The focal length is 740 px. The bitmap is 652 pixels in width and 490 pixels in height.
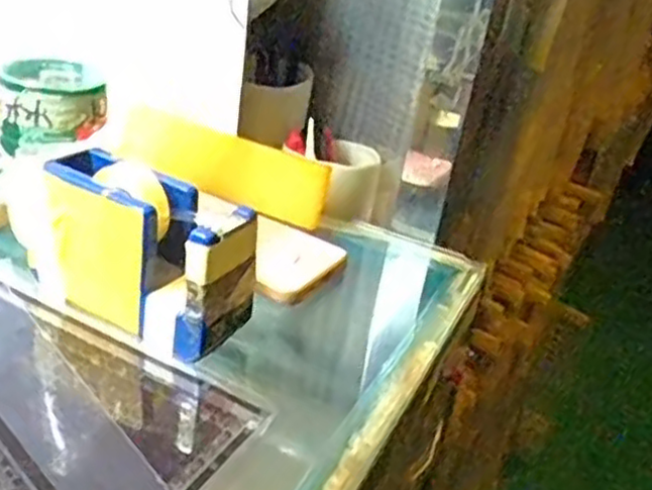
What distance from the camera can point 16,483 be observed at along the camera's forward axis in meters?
0.25

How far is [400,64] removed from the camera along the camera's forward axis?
0.62 m

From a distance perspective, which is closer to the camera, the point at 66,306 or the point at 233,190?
the point at 66,306

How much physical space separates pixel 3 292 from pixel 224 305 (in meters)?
0.14

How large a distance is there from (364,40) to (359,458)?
15.26 inches

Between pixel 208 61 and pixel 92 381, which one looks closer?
pixel 92 381

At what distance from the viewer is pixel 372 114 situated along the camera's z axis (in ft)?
2.14

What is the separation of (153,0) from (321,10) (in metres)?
0.14

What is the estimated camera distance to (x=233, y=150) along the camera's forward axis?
590 millimetres

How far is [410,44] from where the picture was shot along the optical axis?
1.976ft

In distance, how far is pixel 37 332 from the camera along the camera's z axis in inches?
15.51

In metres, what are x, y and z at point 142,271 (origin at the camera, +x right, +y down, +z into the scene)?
(-0.097, 0.014, 0.386)

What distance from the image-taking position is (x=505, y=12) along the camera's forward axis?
0.54 m

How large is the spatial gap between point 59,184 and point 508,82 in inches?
13.63

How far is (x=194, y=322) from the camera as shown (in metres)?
0.38

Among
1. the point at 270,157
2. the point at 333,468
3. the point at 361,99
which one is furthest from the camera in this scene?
the point at 361,99

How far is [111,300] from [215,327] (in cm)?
6.4

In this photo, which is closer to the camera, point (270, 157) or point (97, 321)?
point (97, 321)

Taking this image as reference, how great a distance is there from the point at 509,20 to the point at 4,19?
1.547 ft

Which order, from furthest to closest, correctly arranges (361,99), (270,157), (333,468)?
(361,99) → (270,157) → (333,468)

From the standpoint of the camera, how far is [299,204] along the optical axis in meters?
0.58

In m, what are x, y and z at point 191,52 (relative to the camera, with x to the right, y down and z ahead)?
(-0.109, -0.155, 0.589)

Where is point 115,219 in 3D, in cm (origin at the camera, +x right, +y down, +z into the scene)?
(-11.0, -1.3, 38.1)
